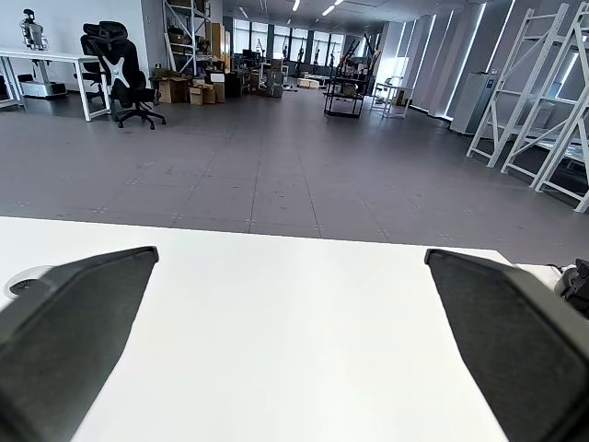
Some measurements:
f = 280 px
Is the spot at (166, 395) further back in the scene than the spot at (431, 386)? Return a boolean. false
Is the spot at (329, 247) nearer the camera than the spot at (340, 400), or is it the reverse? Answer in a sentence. The spot at (329, 247) and the spot at (340, 400) differ in depth, and the closer of them is the spot at (340, 400).
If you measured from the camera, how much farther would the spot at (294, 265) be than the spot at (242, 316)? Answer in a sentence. The difference in camera distance, the spot at (294, 265) minus the spot at (242, 316), is 92mm.
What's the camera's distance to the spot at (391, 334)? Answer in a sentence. The spot at (391, 334) has a depth from the camera of 331mm.
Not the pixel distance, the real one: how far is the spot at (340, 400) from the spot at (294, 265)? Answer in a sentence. The spot at (340, 400) and the spot at (294, 265) sit about 197mm from each other.
